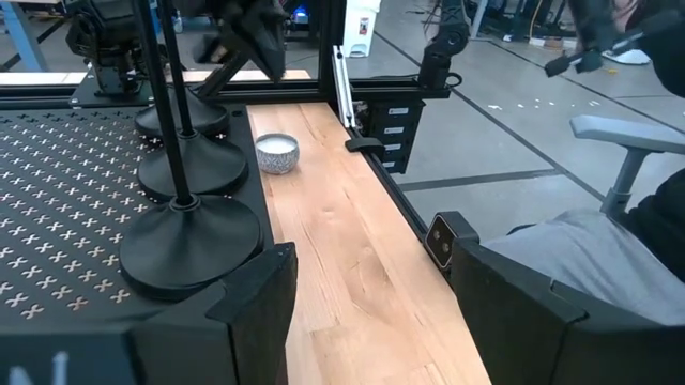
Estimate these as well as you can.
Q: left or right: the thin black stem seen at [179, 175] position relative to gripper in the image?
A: left
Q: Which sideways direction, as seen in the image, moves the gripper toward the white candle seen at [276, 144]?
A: left
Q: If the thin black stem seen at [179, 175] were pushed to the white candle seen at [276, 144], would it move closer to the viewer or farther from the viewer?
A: farther
